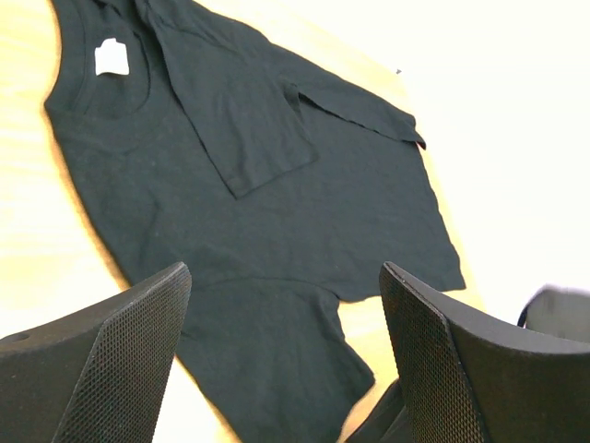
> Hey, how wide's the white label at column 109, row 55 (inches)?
Approximately 1.1 inches.
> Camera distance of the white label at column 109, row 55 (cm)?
Approximately 33.7 centimetres.
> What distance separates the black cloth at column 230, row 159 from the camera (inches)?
Approximately 15.9 inches.
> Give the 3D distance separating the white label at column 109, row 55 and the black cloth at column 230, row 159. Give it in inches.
Approximately 5.9 inches.
